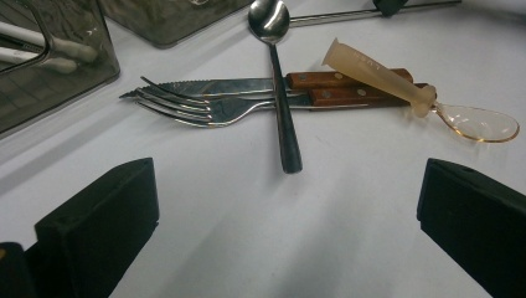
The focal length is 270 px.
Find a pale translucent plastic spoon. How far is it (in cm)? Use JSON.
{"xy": [483, 126], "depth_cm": 17.3}
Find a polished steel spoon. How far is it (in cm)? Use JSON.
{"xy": [269, 16], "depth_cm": 22.9}
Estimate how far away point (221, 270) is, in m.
0.116
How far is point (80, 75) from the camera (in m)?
0.157
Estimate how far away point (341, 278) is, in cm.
12.0
